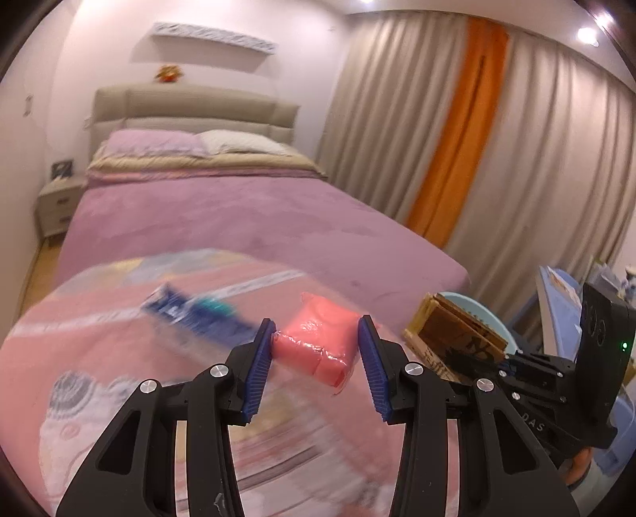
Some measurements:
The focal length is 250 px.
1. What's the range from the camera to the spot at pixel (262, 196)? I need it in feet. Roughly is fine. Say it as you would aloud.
Four feet
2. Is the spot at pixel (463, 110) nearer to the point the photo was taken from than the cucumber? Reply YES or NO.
Not in this picture
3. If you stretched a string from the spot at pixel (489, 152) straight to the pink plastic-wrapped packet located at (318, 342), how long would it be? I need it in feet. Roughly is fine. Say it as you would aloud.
Six feet
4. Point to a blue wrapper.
(195, 314)
